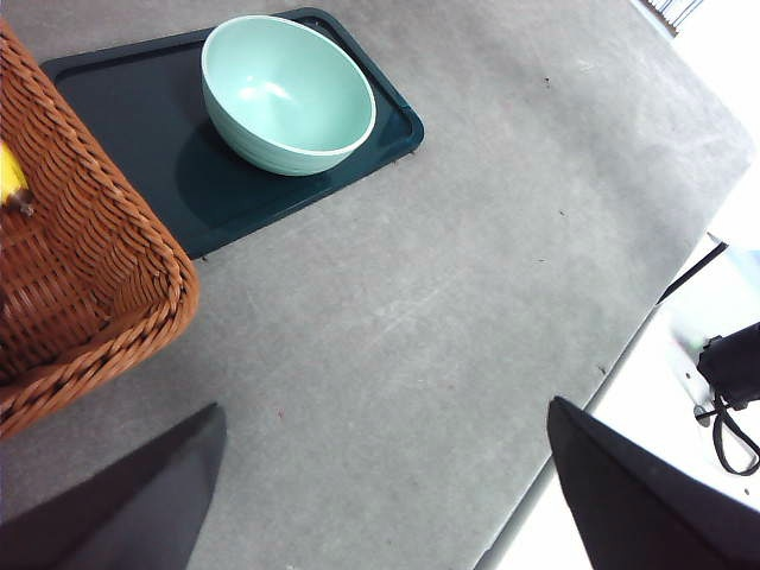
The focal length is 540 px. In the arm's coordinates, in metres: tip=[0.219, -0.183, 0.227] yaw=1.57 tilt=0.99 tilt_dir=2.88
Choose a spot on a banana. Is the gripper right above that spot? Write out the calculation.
Banana: at (17, 196)
Spot straight below the gripper: (243, 546)
Gap right in the picture ≈ -0.143 m
Gap up in the picture ≈ 0.143 m
Picture right, in the arm's axes = (cos(yaw), sin(yaw)) = (cos(1.57), sin(1.57)) = (0.001, 1.000)
Picture up, in the arm's axes = (-sin(yaw), cos(yaw)) = (-1.000, 0.001)
Move = gap right * picture right + gap up * picture up = -0.143 * (0.001, 1.000) + 0.143 * (-1.000, 0.001) = (-0.143, -0.143) m
Target = tip + move = (0.219, -0.183) + (-0.143, -0.143) = (0.076, -0.326) m
Distance to move = sqrt((-0.143)^2 + (-0.143)^2) = 0.202 m
Lined up (within 0.02 m)? 0.202 >= 0.02, so no
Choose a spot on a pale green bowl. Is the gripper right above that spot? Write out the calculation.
Pale green bowl: at (289, 100)
Spot straight below the gripper: (243, 546)
Gap right in the picture ≈ -0.016 m (measured in the arm's xy plane; from this camera angle, the point appears right of the landing spot)
Gap up in the picture ≈ 0.315 m
Picture right, in the arm's axes = (cos(yaw), sin(yaw)) = (cos(1.57), sin(1.57)) = (0.001, 1.000)
Picture up, in the arm's axes = (-sin(yaw), cos(yaw)) = (-1.000, 0.001)
Move = gap right * picture right + gap up * picture up = -0.016 * (0.001, 1.000) + 0.315 * (-1.000, 0.001) = (-0.315, -0.016) m
Target = tip + move = (0.219, -0.183) + (-0.315, -0.016) = (-0.096, -0.199) m
Distance to move = sqrt((-0.315)^2 + (-0.016)^2) = 0.315 m
Lined up (within 0.02 m)? 0.315 >= 0.02, so no
